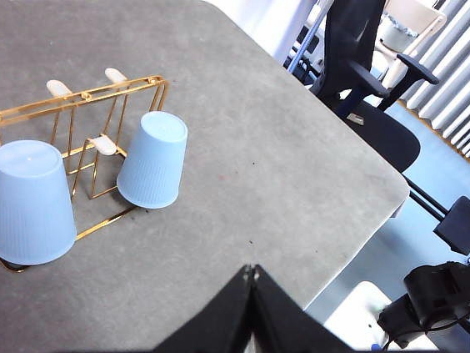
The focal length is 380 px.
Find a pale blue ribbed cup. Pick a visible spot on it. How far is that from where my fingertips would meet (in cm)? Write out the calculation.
Where the fingertips would meet: at (251, 277), depth ≈ 13.3 cm
Pale blue ribbed cup: at (149, 175), depth ≈ 48.5 cm
Forward = object depth - fingertip depth = 48.5 - 13.3 = 35.2 cm
Right of the fingertips ≈ -13.0 cm
Down from the fingertips ≈ -5.9 cm
Straight-line distance = √(forward² + right² + down²) = √(35.2² + (-13.0)² + (-5.9)²) = 38.0 cm
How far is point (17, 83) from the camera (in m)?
0.590
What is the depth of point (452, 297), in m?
0.525
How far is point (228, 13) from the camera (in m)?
1.170
